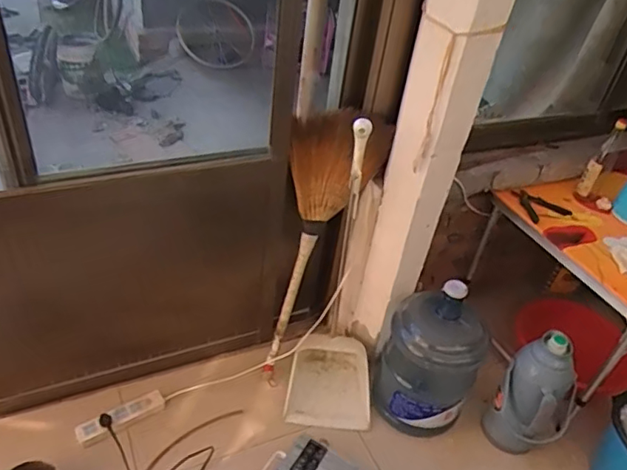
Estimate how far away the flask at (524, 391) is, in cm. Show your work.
Edge pixels: (565, 334), (507, 452)
Actual size ~ 34.6 cm
Size in pixels = sqrt((565 - 507)**2 + (452 - 334)**2) = 131 px
Focal length ~ 540 px
Depth = focal length * actual size / size in pixels = 540 * 34.6 / 131 = 142.6 cm
